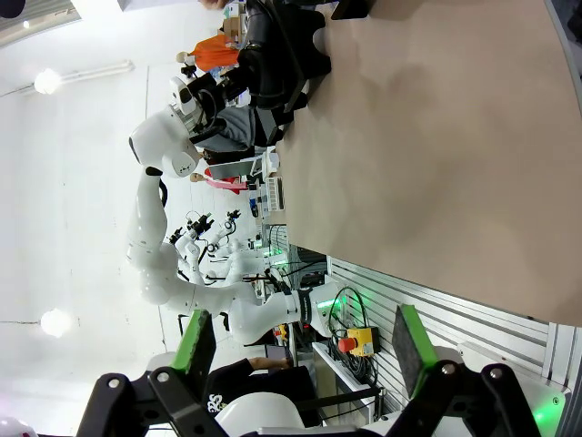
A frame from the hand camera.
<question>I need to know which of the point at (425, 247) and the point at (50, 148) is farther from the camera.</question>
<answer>point at (50, 148)</answer>
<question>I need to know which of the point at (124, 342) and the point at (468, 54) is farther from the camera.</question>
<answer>point at (124, 342)</answer>
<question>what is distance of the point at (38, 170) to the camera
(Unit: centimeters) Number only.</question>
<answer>395</answer>
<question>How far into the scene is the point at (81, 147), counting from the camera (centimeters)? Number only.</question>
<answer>418</answer>
